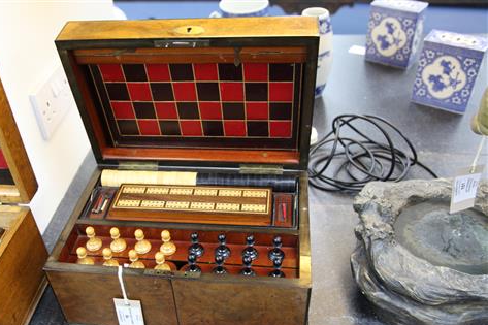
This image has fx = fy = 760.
Is the wall socket plate at [52, 102] in excess of 2 m from the lens?

no

How far into the scene is the black electrical cable at [359, 156], counting from the camera, in m? A rough figure will do.

1.16

the depth at the wooden games compendium box at [193, 177], in m? A rough figure will do.

1.01

The open box lid at [194, 89] — depth, in m? A rough figure will do.

0.97

